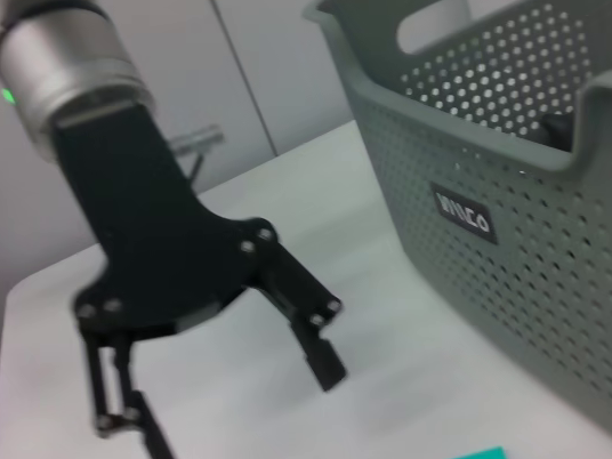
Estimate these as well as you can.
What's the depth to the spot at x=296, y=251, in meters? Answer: 0.579 m
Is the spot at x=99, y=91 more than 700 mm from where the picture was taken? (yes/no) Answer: no
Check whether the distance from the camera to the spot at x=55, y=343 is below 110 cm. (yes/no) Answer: yes
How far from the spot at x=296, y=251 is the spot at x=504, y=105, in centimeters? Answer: 20.0 cm
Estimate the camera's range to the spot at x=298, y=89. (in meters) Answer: 0.781 m
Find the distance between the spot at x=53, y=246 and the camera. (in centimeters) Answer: 77.2 cm
